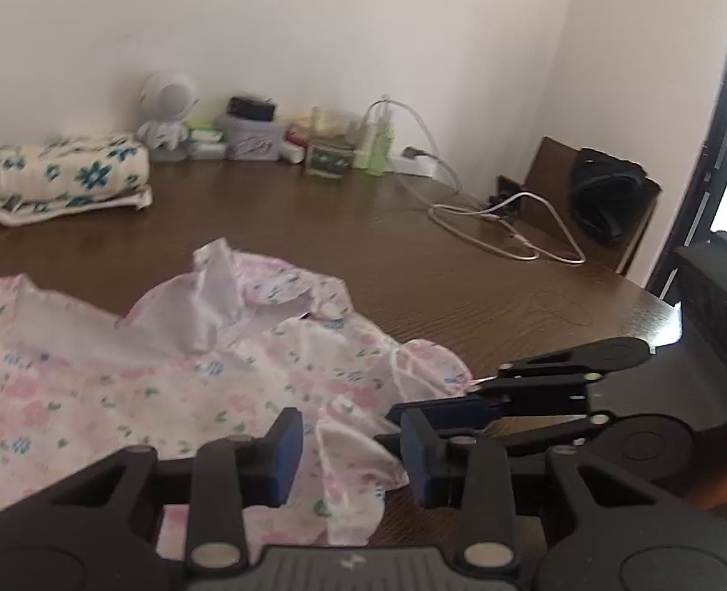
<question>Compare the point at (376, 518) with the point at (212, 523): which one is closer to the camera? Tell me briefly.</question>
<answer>Pretty sure it's the point at (212, 523).</answer>
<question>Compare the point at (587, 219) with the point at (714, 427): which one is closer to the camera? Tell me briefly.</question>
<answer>Pretty sure it's the point at (714, 427).</answer>
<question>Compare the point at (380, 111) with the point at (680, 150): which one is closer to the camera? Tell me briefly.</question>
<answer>Pretty sure it's the point at (380, 111).</answer>
